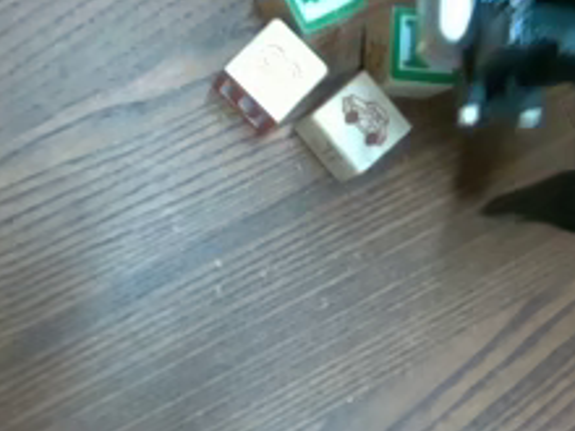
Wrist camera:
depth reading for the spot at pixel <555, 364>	0.389 m
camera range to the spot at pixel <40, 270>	0.334 m
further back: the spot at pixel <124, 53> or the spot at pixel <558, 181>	The spot at pixel <124, 53>
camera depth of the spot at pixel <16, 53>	0.337 m
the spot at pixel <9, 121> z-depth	0.334 m
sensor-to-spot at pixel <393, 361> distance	0.370 m
